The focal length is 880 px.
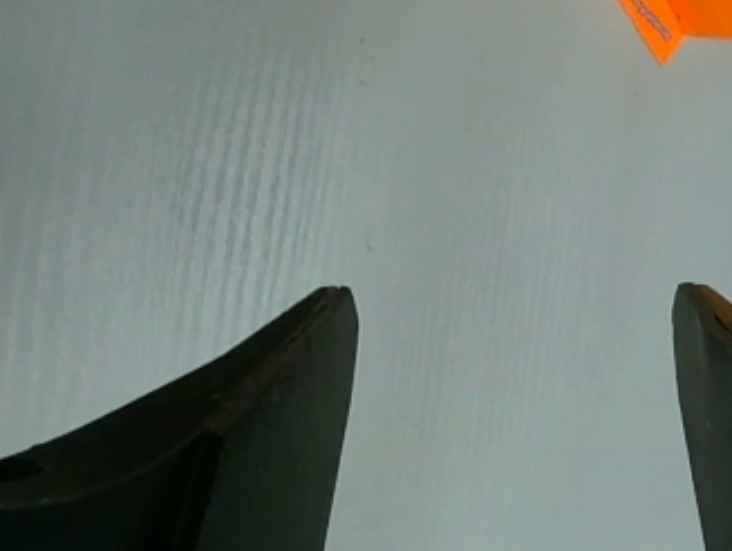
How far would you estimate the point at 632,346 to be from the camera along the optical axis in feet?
1.124

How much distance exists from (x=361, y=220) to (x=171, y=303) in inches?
2.37

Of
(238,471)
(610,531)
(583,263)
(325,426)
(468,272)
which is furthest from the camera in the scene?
(610,531)

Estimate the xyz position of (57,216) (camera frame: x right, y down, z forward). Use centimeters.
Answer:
(-7.5, -1.5, 22.8)

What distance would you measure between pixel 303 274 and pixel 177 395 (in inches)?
6.43

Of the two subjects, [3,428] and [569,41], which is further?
[569,41]

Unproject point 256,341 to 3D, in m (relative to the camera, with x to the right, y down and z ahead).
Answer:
(-0.014, 0.008, 0.120)

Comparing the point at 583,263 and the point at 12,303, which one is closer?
the point at 12,303

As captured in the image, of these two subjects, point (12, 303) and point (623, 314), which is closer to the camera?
point (12, 303)

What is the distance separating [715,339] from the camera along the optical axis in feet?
0.376

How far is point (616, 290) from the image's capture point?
1.087 feet

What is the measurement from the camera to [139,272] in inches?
9.48

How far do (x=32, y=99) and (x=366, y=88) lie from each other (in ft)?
0.295

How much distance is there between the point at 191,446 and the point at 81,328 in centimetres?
16.1

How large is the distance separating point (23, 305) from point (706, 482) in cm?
17.1

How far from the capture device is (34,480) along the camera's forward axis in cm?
7.5

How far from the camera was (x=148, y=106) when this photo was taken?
0.761ft

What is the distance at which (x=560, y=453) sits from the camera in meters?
0.335

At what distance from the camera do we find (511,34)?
28.1cm

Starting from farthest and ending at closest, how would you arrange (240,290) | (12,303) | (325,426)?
(240,290) > (12,303) > (325,426)

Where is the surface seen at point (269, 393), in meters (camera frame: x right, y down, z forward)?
(-0.011, 0.013, 0.105)

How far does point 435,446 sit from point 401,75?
0.414 ft

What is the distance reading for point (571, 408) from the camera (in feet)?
1.092
